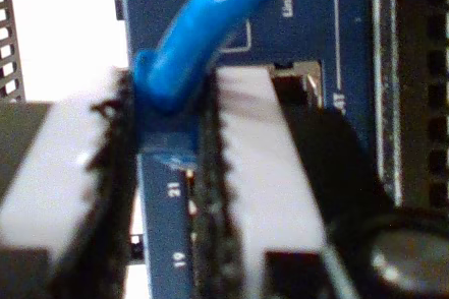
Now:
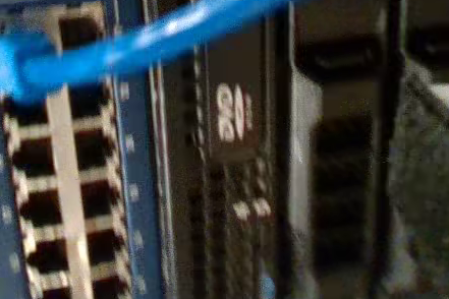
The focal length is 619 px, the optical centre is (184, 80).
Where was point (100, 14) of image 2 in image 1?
[316, 75]
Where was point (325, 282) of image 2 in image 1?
out of view
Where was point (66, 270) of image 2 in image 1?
out of view
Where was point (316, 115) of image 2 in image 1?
out of view
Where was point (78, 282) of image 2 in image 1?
out of view
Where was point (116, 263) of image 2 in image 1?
out of view
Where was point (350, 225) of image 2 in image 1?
out of view
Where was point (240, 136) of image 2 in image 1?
out of view
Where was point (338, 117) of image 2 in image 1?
out of view
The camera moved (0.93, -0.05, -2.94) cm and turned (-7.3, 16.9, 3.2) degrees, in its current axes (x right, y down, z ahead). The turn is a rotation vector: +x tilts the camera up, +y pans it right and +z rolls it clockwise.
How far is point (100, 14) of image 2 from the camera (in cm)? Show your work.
Match in image 1: (316, 75)
Lens distortion: small
With the camera's turn undone = (316, 75) rotated by (7.3, -16.9, -3.2) degrees = (129, -6)
Parallax in x = 129 - 100 = 29 px
Pixels from centre = 129 - 184 = -55 px
Depth = (focal length × move right - pixels from centre × move ahead) / parallax = (619 × 0.93 - (-55) × (-2.94)) / 29 = (575.67 - 161.7) / 29 = 413.97 / 29 = 14.3 cm
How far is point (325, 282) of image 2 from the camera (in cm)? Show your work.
Match in image 1: out of view, so can't triangulate
Depth by eye ≈ 16.6 cm
